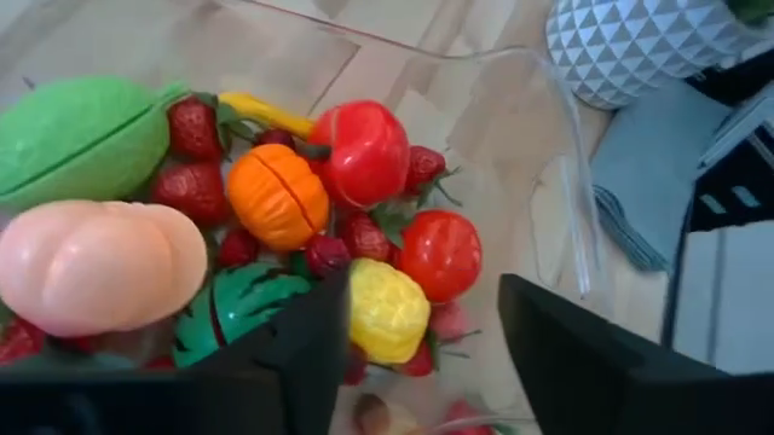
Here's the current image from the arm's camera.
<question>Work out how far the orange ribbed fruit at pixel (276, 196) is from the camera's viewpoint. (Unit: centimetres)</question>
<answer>Its depth is about 17.1cm.</answer>
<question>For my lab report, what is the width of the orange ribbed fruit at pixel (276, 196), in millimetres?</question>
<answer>About 40mm.</answer>
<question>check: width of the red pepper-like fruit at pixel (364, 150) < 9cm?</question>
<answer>yes</answer>
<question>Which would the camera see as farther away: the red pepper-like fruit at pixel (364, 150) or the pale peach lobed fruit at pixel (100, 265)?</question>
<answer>The red pepper-like fruit, by depth.</answer>
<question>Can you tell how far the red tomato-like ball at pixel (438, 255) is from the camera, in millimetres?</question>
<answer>I'd estimate 214mm.</answer>
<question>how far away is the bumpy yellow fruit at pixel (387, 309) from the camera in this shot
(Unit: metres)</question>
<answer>Depth: 0.189m.</answer>
